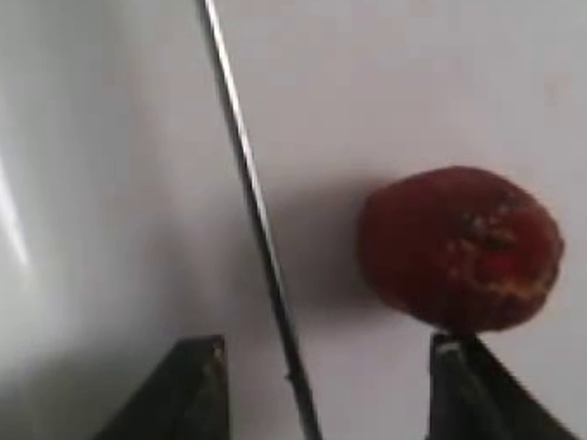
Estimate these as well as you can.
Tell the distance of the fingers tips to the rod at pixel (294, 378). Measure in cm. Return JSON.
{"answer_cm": 1.8}
